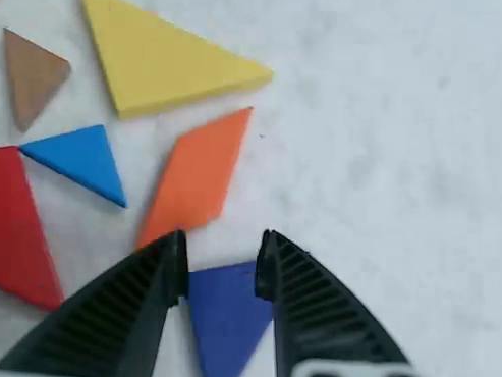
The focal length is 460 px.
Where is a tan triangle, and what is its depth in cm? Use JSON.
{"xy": [36, 71], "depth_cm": 19.8}
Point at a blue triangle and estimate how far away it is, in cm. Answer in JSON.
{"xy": [78, 154], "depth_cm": 18.3}
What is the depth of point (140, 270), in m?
0.11
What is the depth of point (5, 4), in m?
0.21
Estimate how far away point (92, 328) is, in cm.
9.2
